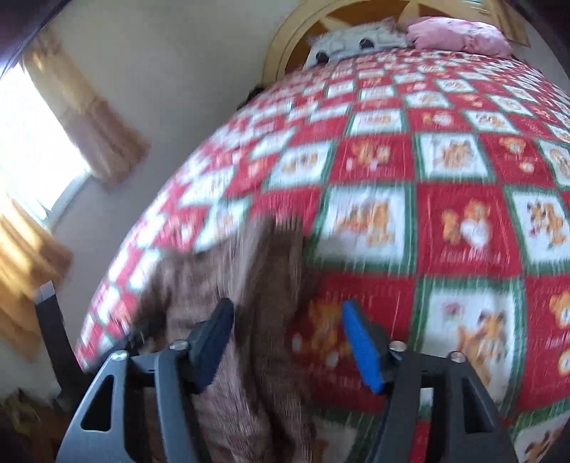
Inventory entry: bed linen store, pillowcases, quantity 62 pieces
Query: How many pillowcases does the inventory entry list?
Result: The entry lists 62 pieces.
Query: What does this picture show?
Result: It shows a bed with a patterned cover and a crumpled dark cloth on it, seen from just behind a gripper.
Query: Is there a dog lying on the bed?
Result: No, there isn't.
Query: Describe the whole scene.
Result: A bedroom is seen at a tilt, with a bed under a red, white and green checked cover and pillows by a curved headboard. A crumpled greyish-brown cloth lies near the edge of the bed, between the gripper and the wall. Light comes in past a curtain on the left.
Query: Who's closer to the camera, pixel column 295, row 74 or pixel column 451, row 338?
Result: pixel column 451, row 338
